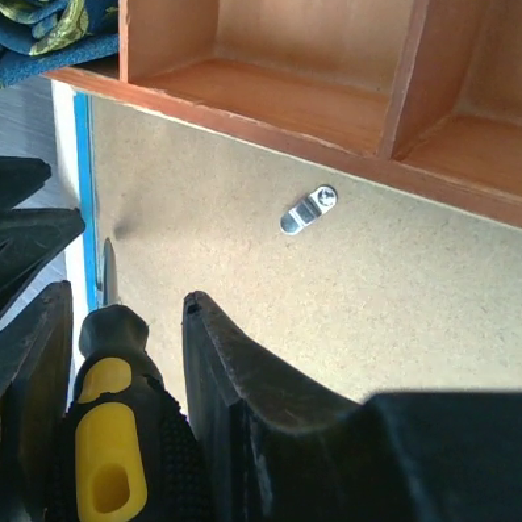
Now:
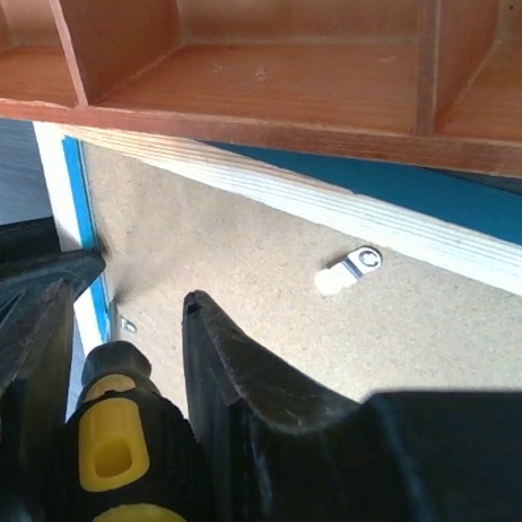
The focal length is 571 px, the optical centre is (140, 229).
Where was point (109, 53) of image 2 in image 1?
[421, 105]
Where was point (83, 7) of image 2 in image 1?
[428, 49]
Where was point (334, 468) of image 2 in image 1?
on the gripper
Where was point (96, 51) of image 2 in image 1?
[415, 101]
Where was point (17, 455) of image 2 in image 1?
on the gripper
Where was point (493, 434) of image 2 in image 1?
on the gripper
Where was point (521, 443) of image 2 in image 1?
on the gripper
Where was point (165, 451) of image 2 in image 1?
on the gripper
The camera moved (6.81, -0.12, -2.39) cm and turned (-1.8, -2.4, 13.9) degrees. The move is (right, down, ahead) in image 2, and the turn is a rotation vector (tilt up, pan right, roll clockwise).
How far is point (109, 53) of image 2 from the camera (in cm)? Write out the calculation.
Same point in image 1: (421, 105)
Lens distortion: small
Corrected for the turn = (421, 105) rotated by (1.8, 2.4, -13.9) degrees = (412, 14)
Parallax in x = 412 - 109 = 303 px
Pixels from centre = 412 - 140 = 272 px
Depth = (focal length · move right - pixels from centre · move ahead) / parallax = (571 · 6.81 - 272 · (-2.39)) / 303 = (3888.51 - (-650.08)) / 303 = 4538.59 / 303 = 15.0 cm
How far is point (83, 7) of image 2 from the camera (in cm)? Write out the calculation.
Same point in image 1: (428, 49)
Lens distortion: small
Corrected for the turn = (428, 49) rotated by (1.8, 2.4, -13.9) degrees = (406, -44)
Parallax in x = 406 - 83 = 323 px
Pixels from centre = 406 - 140 = 266 px
Depth = (focal length · move right - pixels from centre · move ahead) / parallax = (571 · 6.81 - 266 · (-2.39)) / 323 = (3888.51 - (-635.74)) / 323 = 4524.25 / 323 = 14.0 cm
